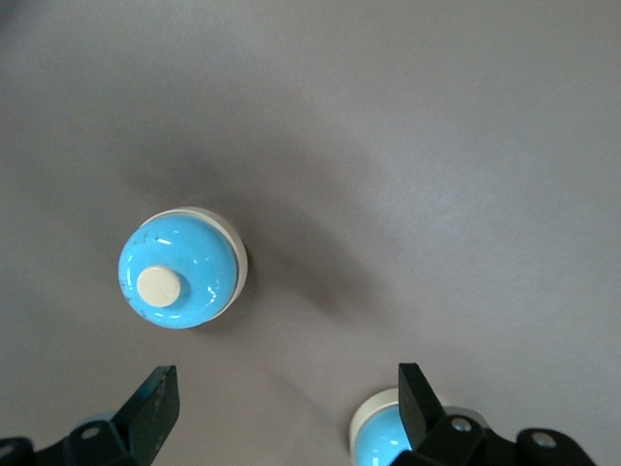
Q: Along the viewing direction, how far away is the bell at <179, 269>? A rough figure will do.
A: Its depth is about 17 centimetres.
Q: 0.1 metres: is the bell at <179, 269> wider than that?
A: no
